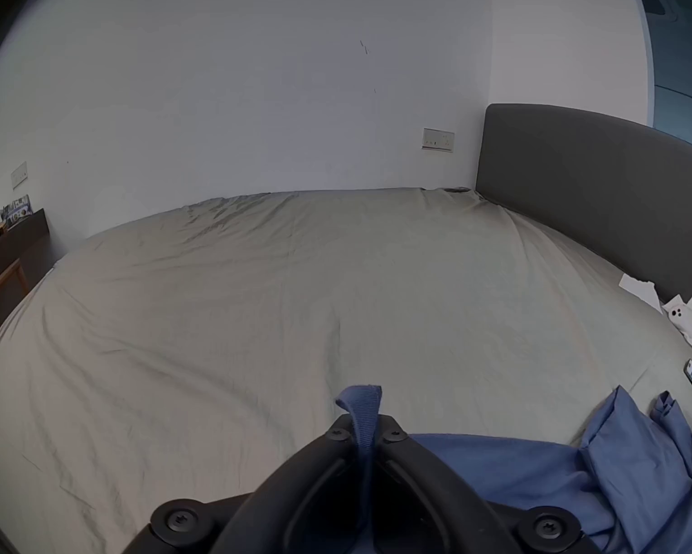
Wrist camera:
So how far away from us is the spot at pixel 240,375 in this picture? Use a full sentence. -> The distance between the lens and the spot at pixel 240,375 is 10.0 inches.
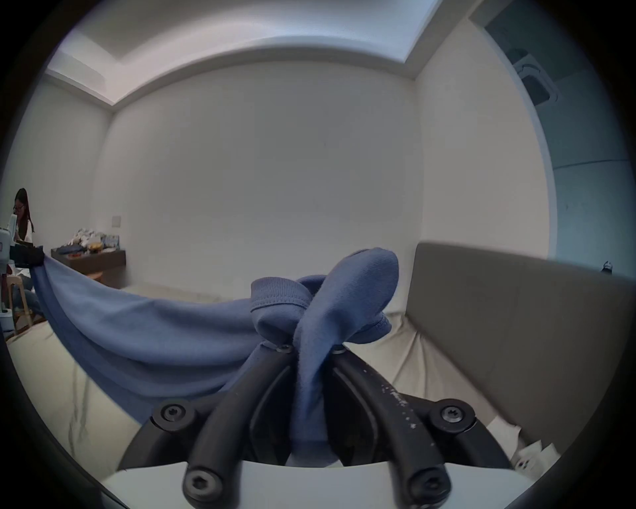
So how far away from us is the spot at pixel 205,220 in this picture? Use a full sentence. -> The distance between the lens and the spot at pixel 205,220 is 40.9 inches.
